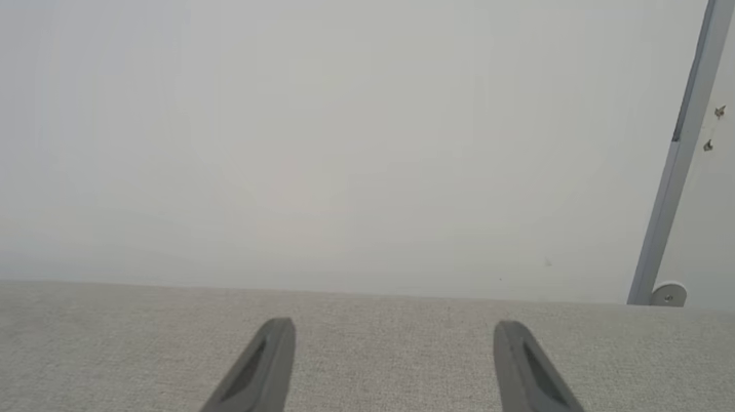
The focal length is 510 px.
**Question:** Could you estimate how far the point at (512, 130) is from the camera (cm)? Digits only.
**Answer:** 51.4

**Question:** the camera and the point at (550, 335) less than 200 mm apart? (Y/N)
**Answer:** N

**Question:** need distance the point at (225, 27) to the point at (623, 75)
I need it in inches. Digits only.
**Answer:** 14.8

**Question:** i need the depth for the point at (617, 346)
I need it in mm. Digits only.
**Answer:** 360

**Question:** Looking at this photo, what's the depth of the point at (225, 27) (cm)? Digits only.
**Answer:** 49.9

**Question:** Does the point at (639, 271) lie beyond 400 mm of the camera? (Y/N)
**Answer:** Y

